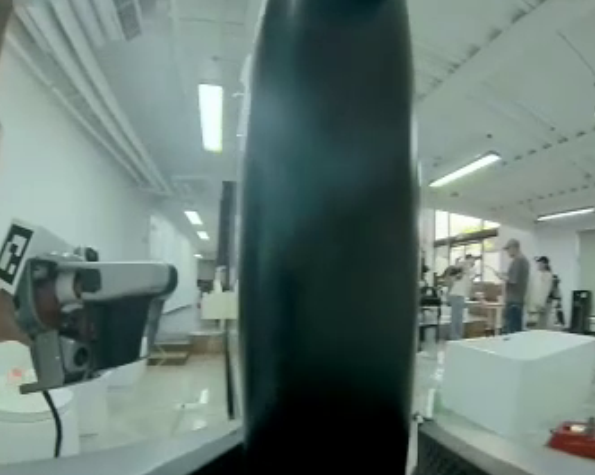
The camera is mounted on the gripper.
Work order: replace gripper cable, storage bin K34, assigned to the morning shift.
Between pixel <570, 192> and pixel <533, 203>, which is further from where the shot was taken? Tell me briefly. pixel <533, 203>
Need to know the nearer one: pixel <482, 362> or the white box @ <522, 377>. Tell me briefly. The white box @ <522, 377>, I think.
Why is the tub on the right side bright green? The tub on the right isn't green; it's white.
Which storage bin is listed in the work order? The work order lists storage bin K34.
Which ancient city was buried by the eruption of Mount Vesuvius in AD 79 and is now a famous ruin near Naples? Pompeii was buried by the eruption of Mount Vesuvius in AD 79.
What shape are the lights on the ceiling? Long, thin rectangles
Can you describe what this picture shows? A large dark upright object blocks the middle of a bright white room, with a grey mechanical device on the left and a white tub and some people standing on the right.
